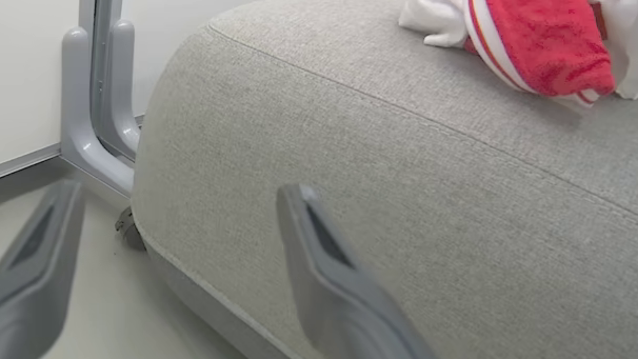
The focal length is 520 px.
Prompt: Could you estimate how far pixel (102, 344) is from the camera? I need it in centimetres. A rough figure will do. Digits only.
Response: 51

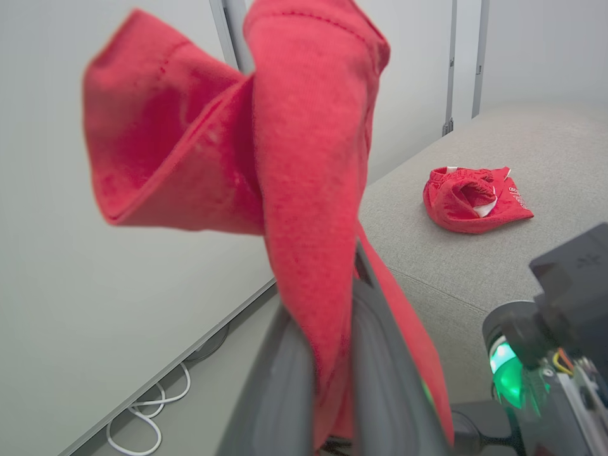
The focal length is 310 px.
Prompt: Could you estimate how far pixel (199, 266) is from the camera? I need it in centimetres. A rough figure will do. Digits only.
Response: 73

